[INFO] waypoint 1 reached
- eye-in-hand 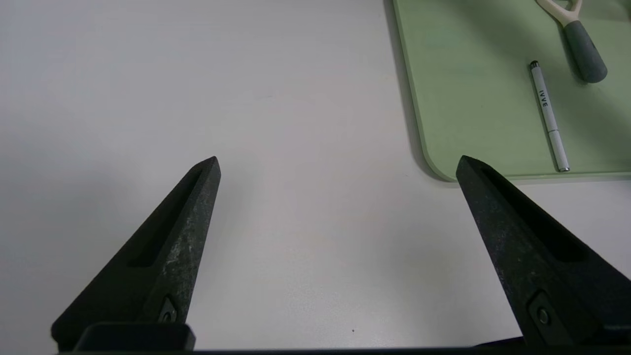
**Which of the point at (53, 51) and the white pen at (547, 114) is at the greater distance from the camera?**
the white pen at (547, 114)

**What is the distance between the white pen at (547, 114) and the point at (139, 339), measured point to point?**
roughly 43.1cm

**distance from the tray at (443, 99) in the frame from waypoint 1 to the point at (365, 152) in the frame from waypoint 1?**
roughly 11.3cm

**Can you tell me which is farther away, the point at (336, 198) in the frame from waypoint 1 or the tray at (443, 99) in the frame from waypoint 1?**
the tray at (443, 99) in the frame from waypoint 1

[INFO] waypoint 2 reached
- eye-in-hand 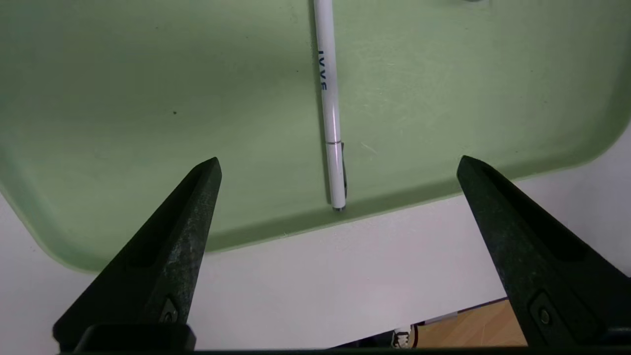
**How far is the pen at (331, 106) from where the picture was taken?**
roughly 17.7cm

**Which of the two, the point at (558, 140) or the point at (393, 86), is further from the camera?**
the point at (558, 140)

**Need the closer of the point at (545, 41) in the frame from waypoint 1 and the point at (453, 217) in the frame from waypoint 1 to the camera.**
the point at (453, 217) in the frame from waypoint 1

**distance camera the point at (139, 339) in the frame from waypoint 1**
roughly 5.6cm

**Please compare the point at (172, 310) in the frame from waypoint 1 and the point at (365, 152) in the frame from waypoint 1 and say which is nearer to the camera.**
the point at (172, 310) in the frame from waypoint 1

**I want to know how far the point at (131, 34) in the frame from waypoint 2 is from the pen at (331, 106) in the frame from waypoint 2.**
roughly 10.4cm

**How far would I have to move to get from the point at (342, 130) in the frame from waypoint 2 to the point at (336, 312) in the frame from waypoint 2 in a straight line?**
roughly 15.8cm

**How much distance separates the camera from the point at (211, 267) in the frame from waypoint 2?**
roughly 21.8cm

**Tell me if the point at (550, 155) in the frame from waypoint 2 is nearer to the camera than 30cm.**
yes

